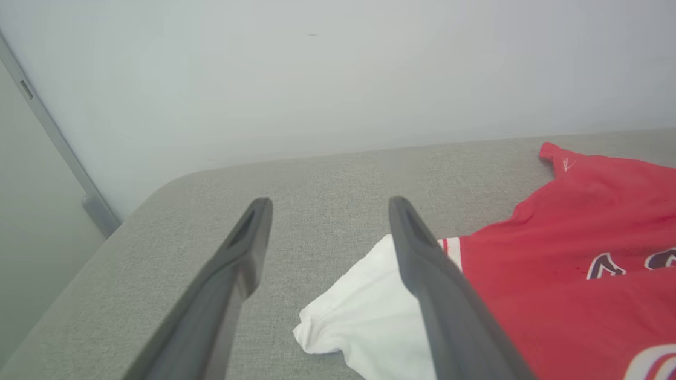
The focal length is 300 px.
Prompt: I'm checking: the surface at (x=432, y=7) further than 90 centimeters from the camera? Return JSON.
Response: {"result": false}

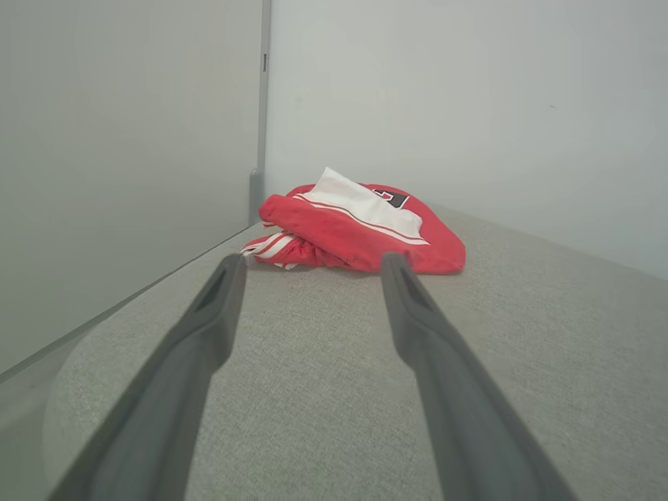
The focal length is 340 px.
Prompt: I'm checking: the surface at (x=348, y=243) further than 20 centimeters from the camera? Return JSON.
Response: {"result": true}

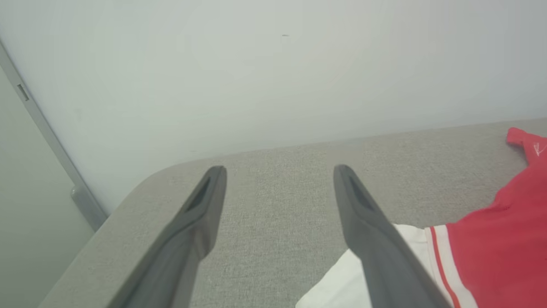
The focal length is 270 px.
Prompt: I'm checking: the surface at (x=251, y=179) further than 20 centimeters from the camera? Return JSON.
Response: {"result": true}

